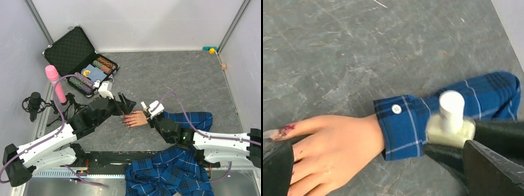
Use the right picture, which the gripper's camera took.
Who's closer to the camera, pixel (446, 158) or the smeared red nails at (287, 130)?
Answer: Pixel (446, 158)
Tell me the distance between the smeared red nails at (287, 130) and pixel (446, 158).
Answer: 0.187m
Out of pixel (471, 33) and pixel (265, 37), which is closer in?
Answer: Pixel (265, 37)
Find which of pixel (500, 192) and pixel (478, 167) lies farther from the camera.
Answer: Pixel (478, 167)
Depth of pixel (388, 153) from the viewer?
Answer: 0.360m
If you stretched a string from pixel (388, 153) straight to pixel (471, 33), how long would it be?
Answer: 0.379m
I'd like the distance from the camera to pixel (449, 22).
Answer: 0.596m
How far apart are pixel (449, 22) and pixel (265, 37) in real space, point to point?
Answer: 0.370m
